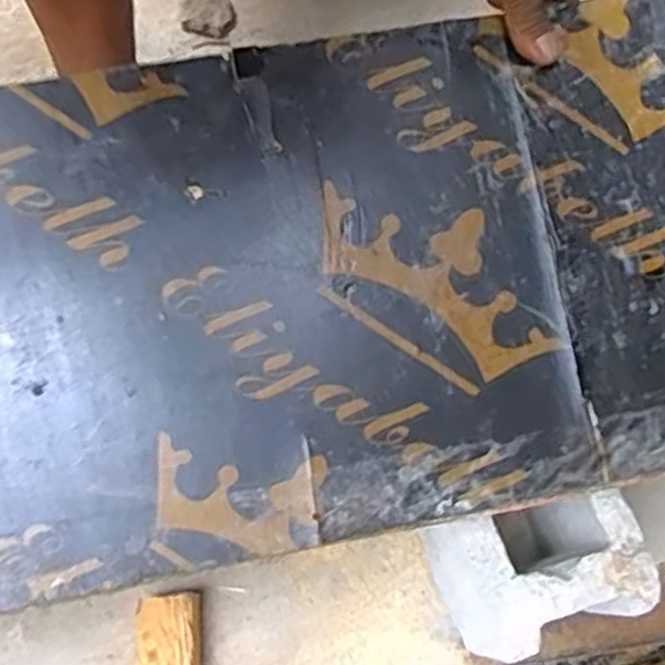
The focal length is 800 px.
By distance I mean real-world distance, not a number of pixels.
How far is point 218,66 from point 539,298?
0.239 metres

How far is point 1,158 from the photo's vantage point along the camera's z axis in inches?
18.47

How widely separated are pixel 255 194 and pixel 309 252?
0.047 metres

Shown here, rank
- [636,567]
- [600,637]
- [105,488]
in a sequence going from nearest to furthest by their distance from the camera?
[105,488]
[636,567]
[600,637]

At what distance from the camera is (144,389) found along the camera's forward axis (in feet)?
1.539

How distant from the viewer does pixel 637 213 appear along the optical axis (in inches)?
19.52

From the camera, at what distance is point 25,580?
454 mm

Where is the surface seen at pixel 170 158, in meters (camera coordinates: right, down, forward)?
(-0.096, -0.103, 0.479)

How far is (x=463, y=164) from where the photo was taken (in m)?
0.491

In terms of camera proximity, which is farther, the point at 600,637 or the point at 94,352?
the point at 600,637

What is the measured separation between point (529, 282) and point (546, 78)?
5.02 inches

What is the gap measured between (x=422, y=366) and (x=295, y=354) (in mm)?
76

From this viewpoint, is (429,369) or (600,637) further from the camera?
(600,637)

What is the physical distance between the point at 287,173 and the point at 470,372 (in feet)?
0.532

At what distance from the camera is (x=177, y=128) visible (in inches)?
18.90

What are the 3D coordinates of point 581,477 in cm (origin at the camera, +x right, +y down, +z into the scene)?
(15.2, 8.9, 48.3)

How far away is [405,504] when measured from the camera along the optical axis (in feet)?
1.559

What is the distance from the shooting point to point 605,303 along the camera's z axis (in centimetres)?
48.9

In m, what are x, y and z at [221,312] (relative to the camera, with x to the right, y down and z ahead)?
(-0.066, -0.012, 0.476)

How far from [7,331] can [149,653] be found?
12.37 inches

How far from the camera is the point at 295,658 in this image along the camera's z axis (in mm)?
671

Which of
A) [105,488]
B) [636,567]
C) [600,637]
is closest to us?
[105,488]
